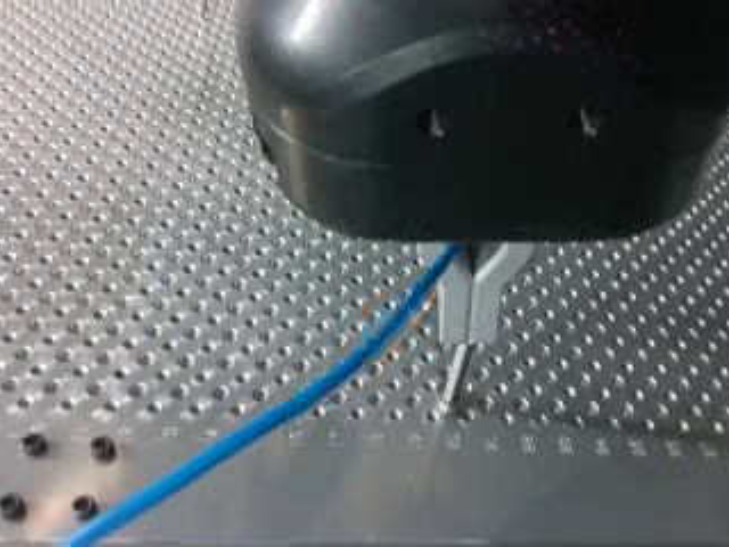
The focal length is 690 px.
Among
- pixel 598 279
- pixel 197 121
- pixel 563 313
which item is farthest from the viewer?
pixel 197 121

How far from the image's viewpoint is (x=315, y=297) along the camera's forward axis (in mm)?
415

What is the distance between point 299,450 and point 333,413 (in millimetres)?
27

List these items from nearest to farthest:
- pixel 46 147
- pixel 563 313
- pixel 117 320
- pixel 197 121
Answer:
pixel 117 320, pixel 563 313, pixel 46 147, pixel 197 121

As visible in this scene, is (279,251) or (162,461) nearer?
(162,461)

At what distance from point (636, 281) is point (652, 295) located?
0.015 meters

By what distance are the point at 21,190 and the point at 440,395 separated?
0.978 feet

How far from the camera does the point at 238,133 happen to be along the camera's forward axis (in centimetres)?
53.5

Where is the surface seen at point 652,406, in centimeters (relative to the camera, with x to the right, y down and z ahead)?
(16.2, 7.5, 37.7)

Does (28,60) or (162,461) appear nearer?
(162,461)

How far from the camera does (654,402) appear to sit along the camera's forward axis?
37.9cm

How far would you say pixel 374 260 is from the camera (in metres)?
0.444

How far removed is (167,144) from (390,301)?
0.699 ft

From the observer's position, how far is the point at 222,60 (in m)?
0.611

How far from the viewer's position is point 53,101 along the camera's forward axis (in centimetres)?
53.9

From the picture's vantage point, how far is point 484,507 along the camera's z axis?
1.062 feet

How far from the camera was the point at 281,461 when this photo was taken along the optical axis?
0.333m

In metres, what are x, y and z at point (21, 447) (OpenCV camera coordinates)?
(-0.156, 0.080, 0.328)

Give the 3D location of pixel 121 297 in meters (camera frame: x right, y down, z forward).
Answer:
(-0.136, 0.014, 0.402)

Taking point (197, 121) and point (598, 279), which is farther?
point (197, 121)

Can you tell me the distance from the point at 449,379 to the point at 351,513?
83 mm

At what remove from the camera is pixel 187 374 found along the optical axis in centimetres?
36.7
